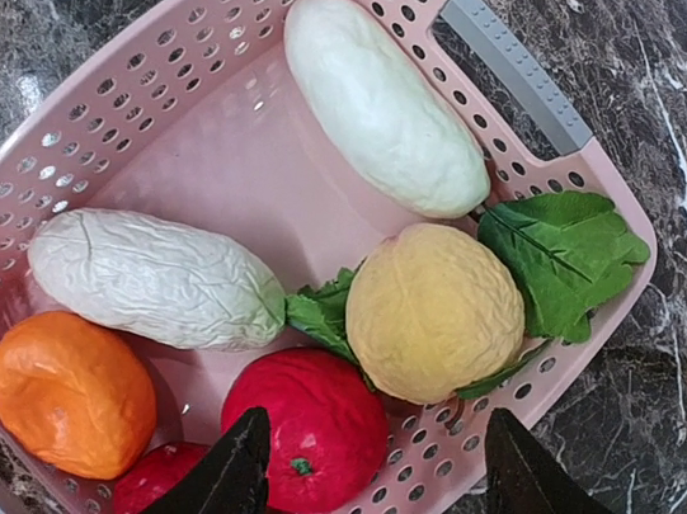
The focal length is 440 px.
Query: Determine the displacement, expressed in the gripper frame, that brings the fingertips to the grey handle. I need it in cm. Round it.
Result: Right: 5 cm, up: 7 cm, forward: 10 cm
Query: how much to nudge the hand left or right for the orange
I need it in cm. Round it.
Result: Left: 13 cm
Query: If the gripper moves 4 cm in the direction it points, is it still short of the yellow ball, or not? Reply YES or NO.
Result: YES
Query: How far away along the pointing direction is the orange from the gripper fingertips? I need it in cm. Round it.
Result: 3 cm
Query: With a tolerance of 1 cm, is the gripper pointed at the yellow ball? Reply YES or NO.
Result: NO
